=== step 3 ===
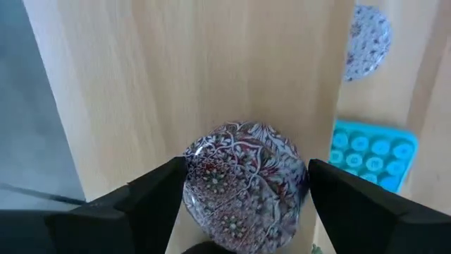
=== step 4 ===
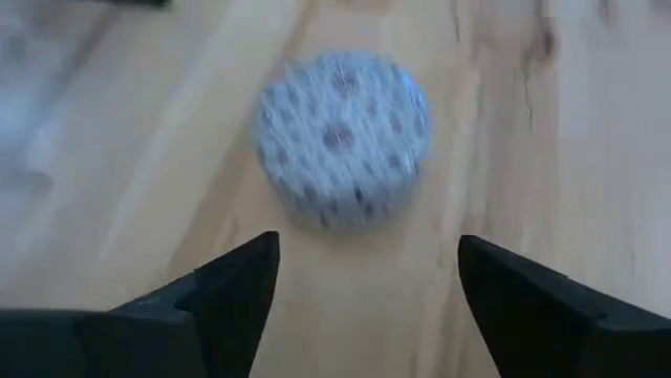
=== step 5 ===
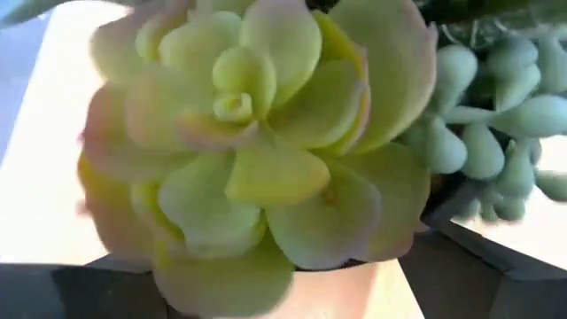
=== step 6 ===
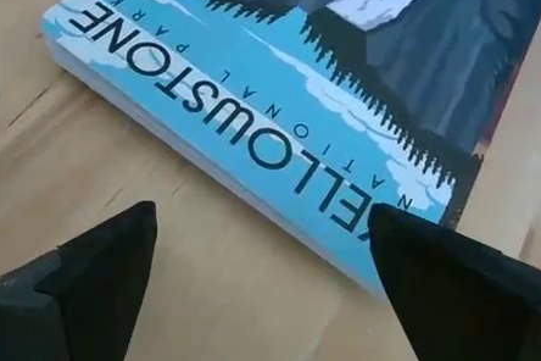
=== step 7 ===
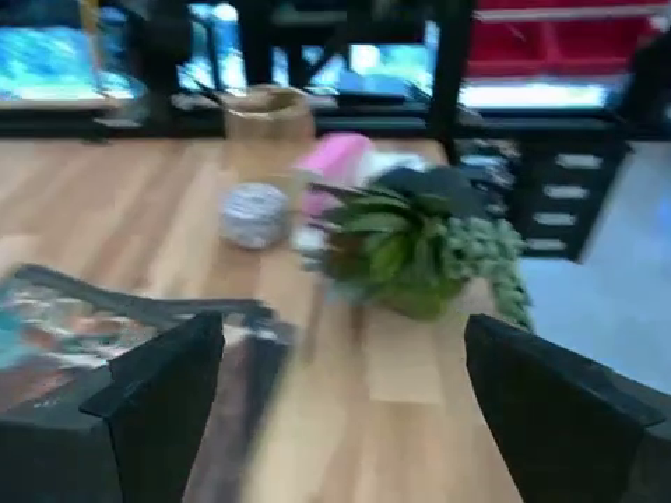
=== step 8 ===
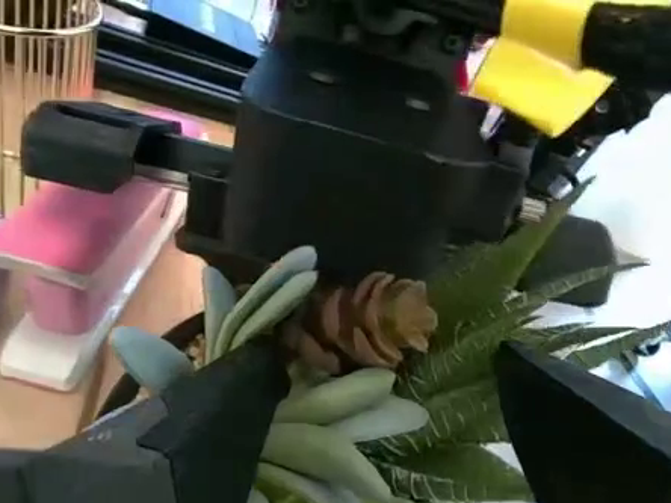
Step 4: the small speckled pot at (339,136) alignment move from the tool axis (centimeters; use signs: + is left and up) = (+1.0, +3.2)
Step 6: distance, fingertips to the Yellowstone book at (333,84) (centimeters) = 7.0
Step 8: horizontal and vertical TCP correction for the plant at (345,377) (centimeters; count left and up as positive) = (+0.8, -0.1)
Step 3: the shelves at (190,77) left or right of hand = left
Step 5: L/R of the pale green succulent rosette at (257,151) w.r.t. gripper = left
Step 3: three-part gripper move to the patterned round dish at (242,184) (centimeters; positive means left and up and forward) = (+0.4, -0.1, -1.2)
